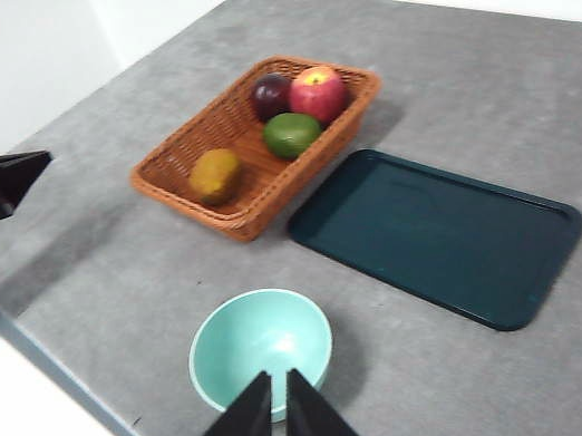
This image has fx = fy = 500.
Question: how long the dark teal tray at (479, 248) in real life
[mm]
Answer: 266 mm.

